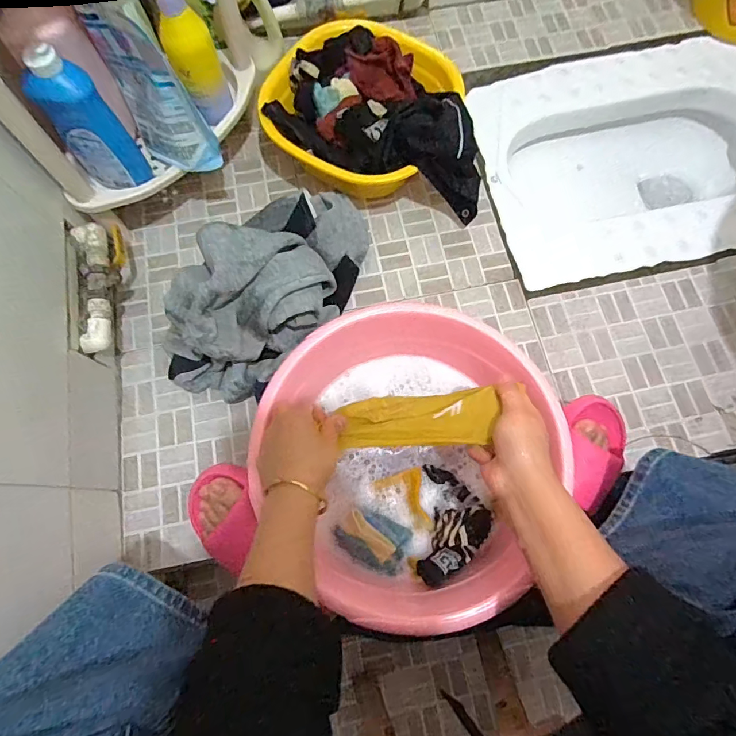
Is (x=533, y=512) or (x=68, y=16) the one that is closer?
(x=533, y=512)

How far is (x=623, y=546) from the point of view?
432mm

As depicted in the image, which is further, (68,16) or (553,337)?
(553,337)

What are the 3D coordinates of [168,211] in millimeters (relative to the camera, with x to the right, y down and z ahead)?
(-308, -242, 691)

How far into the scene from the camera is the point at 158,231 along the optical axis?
681 mm

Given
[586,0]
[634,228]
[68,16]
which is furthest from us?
[586,0]

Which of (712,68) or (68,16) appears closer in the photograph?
(68,16)

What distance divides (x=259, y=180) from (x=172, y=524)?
523mm

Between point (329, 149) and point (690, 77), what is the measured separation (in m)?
0.642

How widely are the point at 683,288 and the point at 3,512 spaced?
87.7cm

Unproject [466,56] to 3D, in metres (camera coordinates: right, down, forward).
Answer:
(0.167, -0.530, 0.765)

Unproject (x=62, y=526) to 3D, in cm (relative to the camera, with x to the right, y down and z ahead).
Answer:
(-32.5, 16.9, 47.7)

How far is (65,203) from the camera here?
22.22 inches

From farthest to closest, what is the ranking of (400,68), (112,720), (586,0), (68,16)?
(586,0) → (400,68) → (68,16) → (112,720)

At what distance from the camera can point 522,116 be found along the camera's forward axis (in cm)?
76.0

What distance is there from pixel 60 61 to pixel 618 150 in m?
0.871

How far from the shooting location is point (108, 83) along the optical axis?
0.538 meters

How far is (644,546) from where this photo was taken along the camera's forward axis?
0.415 m

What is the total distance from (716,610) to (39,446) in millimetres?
608

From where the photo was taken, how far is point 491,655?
24.43 inches

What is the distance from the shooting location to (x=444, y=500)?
55.3 cm

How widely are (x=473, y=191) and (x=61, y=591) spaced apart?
2.239 feet

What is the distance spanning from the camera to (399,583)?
506mm
